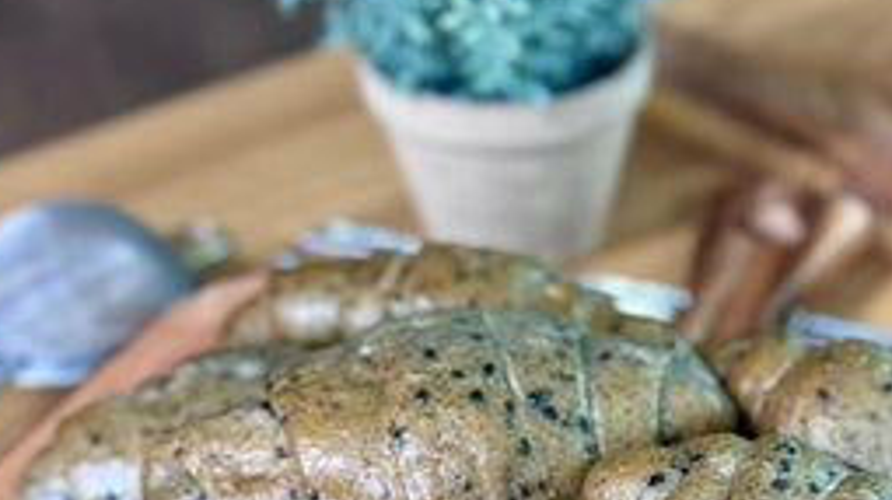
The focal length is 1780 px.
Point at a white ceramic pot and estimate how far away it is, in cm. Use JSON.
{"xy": [515, 159], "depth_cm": 46.0}
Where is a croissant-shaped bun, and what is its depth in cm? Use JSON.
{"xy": [390, 442], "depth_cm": 34.4}
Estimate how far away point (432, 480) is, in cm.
34.2
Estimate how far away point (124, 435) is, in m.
0.37
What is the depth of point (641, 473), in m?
0.34
